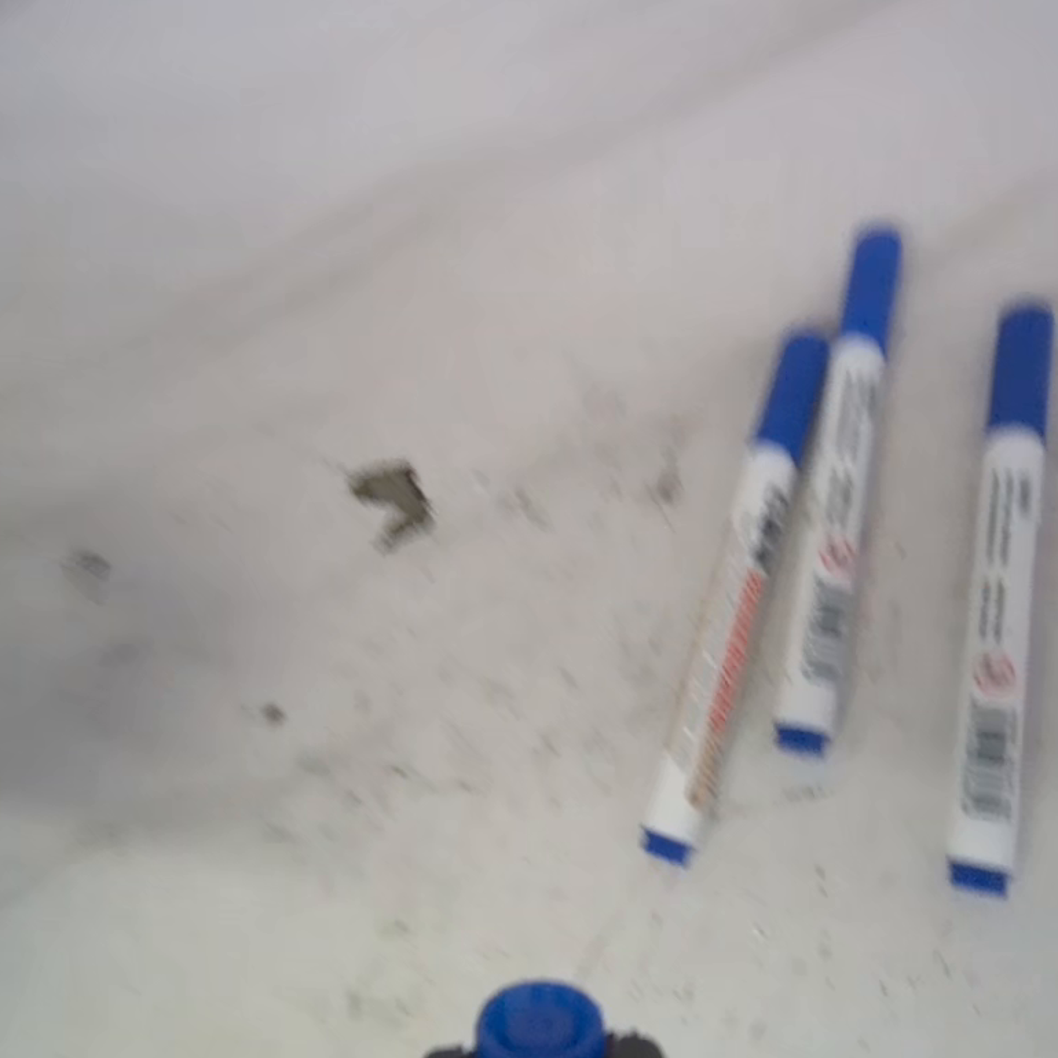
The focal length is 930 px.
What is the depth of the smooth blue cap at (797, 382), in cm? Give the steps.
Real size ~ 3.2 cm
Opposite edges: (778, 446), (813, 333)
Size in the image = sqrt((813 - 778)**2 + (446 - 333)**2) = 118 px
Depth = focal length * real size / size in the image = 930 * 3.2 / 118 = 25.2 cm
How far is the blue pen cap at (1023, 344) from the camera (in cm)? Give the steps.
Real size ~ 3.3 cm
Opposite edges: (1016, 427), (1028, 300)
Size in the image = sqrt((1028 - 1016)**2 + (427 - 300)**2) = 128 px
Depth = focal length * real size / size in the image = 930 * 3.3 / 128 = 24.0 cm
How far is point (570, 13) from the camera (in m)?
0.331
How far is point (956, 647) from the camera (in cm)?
23.0
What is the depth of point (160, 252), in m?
0.367
